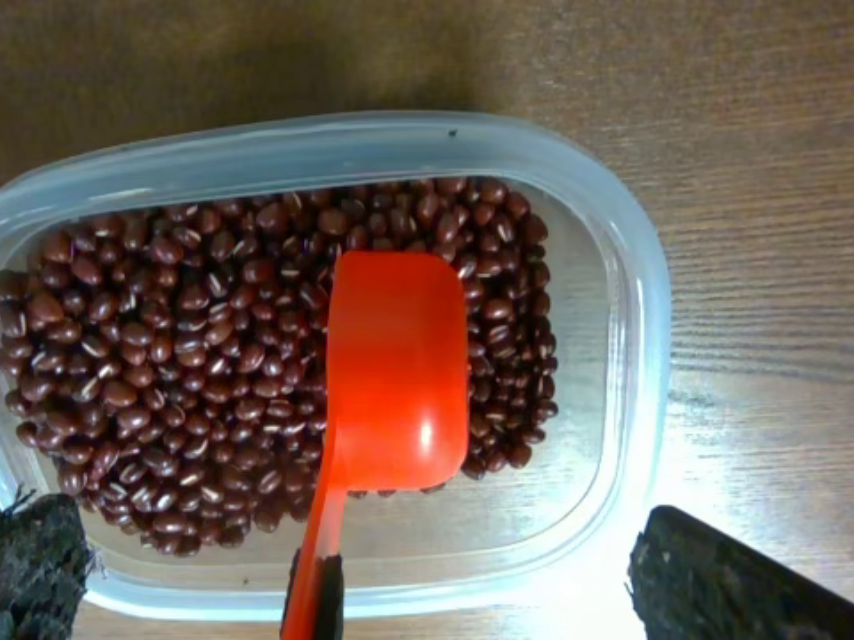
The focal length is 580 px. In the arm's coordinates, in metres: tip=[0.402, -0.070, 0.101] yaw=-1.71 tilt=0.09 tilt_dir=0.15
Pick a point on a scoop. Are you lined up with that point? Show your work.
Scoop: at (397, 310)
Where the gripper would land: (370, 433)
Error right in the image ≈ 0.005 m
Error up in the image ≈ 0.025 m
Image right, in the arm's axes = (cos(yaw), sin(yaw)) = (cos(-1.71), sin(-1.71)) = (-0.139, -0.990)
Image up, in the arm's axes = (-sin(yaw), cos(yaw)) = (0.990, -0.139)
Move = error right × image right + error up × image up = 0.005 × (-0.139, -0.990) + 0.025 × (0.990, -0.139) = (0.024, -0.008) m
New position = tip + move = (0.402, -0.070) + (0.024, -0.008) = (0.426, -0.078) m
Distance to move = √(0.024² + (-0.008)²) = 0.025 m
Lined up (within 0.02 m)? 0.025 ≥ 0.02, so no
